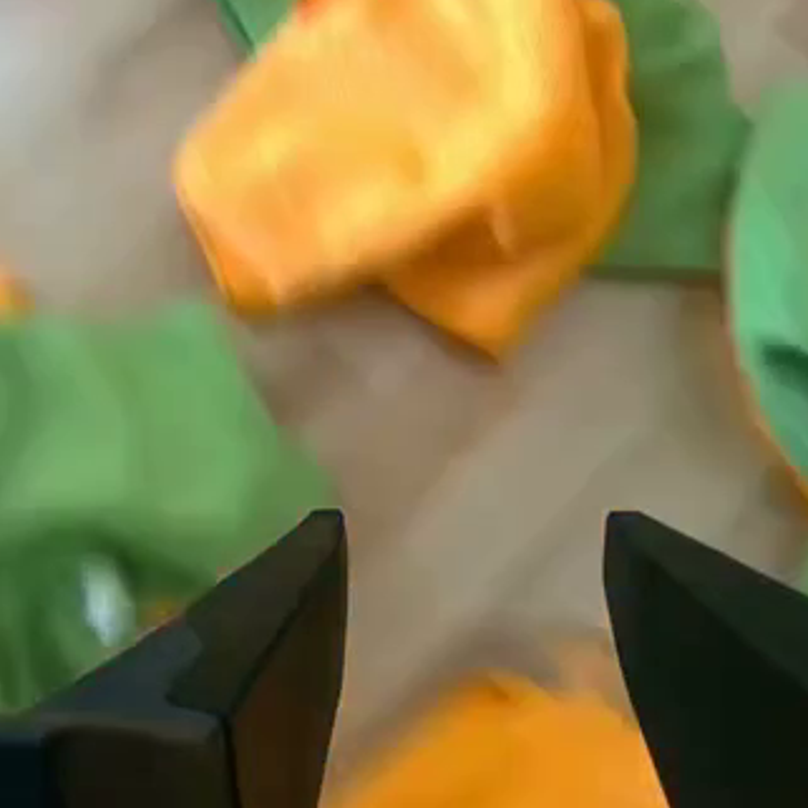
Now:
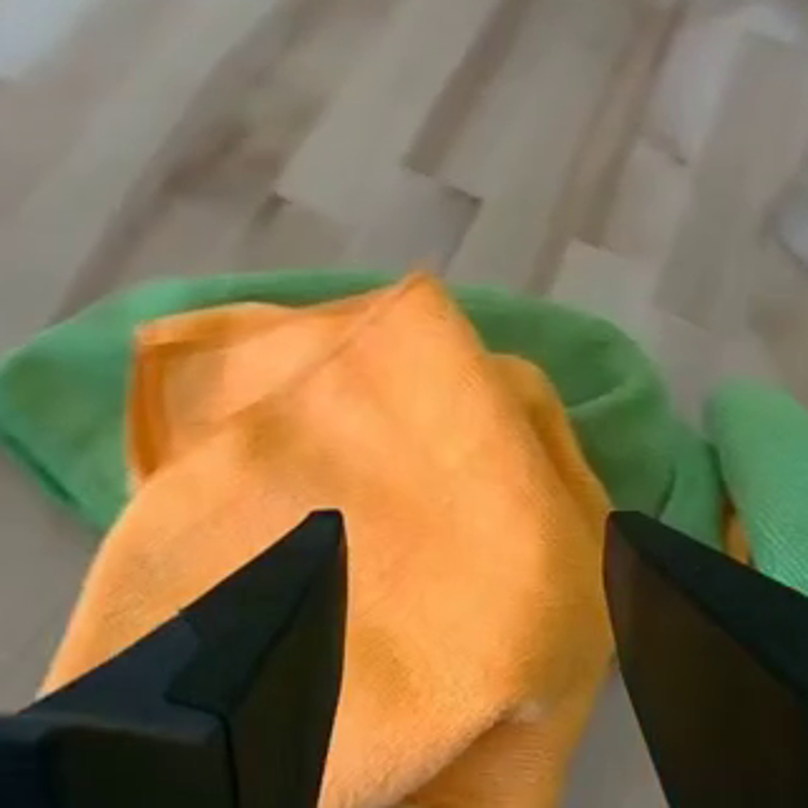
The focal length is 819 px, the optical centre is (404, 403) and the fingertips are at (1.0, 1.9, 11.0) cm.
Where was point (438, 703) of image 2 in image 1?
[437, 191]
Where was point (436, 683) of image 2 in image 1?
[438, 174]
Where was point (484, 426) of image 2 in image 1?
[539, 17]
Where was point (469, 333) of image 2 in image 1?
out of view
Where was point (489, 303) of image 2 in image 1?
out of view
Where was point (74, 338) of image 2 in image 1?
out of view
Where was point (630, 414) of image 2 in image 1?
[685, 73]
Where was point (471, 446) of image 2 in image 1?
[525, 28]
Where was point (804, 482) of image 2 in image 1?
out of view
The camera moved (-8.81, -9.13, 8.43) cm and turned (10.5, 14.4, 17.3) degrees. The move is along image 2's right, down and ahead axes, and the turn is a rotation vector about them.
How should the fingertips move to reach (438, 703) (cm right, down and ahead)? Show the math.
Match in image 1: (437, 191)
Lens distortion: small
Corrected for the turn = (437, 191) rotated by (-10.5, -14.4, -17.3) degrees = (190, 371)
Parallax in y = 371 − 703 = -332 px
Pixels from centre = 371 − 403 = -32 px
Depth = (focal length × move down − pixels from centre × move ahead) ÷ parallax = (819 × (-9.13) − (-32) × 8.43) ÷ (-332) = (-7477.47 − (-269.76)) ÷ (-332) = -7207.71 ÷ (-332) = 21.7 cm
Right of the camera = (x − centre x) × depth ÷ focal length = (438 − 404) × 21.7 ÷ 819 = 0.9 cm
Down from the camera = (y − centre y) × depth ÷ focal length = (703 − 403) × 21.7 ÷ 819 = 7.9 cm
Offset = (right, down, depth) − fingertips = (0.9, 7.9, 21.7) − (1.0, 1.9, 11.0) = (-0.1, 6.0, 10.7) cm
Would the fingertips close on that exact spot? no
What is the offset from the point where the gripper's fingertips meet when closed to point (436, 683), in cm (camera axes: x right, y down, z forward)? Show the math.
Match in image 1: (438, 174)
Lens distortion: small
Corrected for the turn = (438, 174) rotated by (-10.5, -14.4, -17.3) degrees = (187, 355)
Parallax in y = 355 − 683 = -328 px
Pixels from centre = 355 − 403 = -48 px
Depth = (focal length × move down − pixels from centre × move ahead) ÷ parallax = (819 × (-9.13) − (-48) × 8.43) ÷ (-328) = (-7477.47 − (-404.64)) ÷ (-328) = -7072.83 ÷ (-328) = 21.6 cm
Right of the camera = (x − centre x) × depth ÷ focal length = (436 − 404) × 21.6 ÷ 819 = 0.8 cm
Down from the camera = (y − centre y) × depth ÷ focal length = (683 − 403) × 21.6 ÷ 819 = 7.4 cm
Offset = (right, down, depth) − fingertips = (0.8, 7.4, 21.6) − (1.0, 1.9, 11.0) = (-0.2, 5.5, 10.6) cm
Would the fingertips close on that exact spot? no
